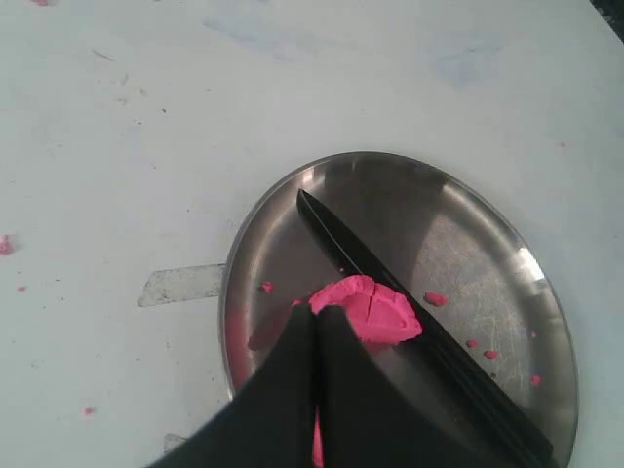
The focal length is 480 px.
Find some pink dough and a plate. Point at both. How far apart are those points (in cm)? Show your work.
Pink dough: at (380, 314), depth ≈ 29.0 cm
Plate: at (439, 236), depth ≈ 37.1 cm
Offset in the image plane ≈ 7.1 cm
Depth offset = 37.1 - 29.0 = 8.1 cm
Straight-line distance = √(offset in the image plane² + depth offset²) = √(7.1² + 8.1²) = 10.8 cm
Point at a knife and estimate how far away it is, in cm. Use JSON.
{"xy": [497, 413], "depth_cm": 30.9}
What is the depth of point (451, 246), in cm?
37.1
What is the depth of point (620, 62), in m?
0.622
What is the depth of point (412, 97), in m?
0.441
